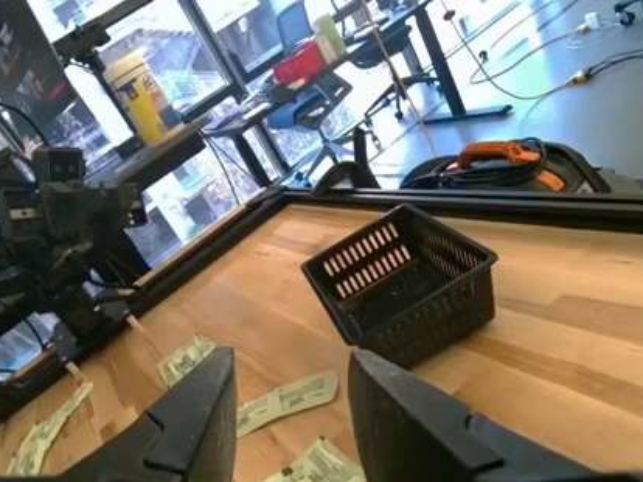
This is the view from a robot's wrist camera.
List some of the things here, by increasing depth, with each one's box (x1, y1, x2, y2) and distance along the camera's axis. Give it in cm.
black plastic basket: [301, 205, 497, 368]; 44.7 cm
yellow container: [104, 51, 183, 145]; 136.6 cm
red box: [272, 40, 326, 84]; 243.7 cm

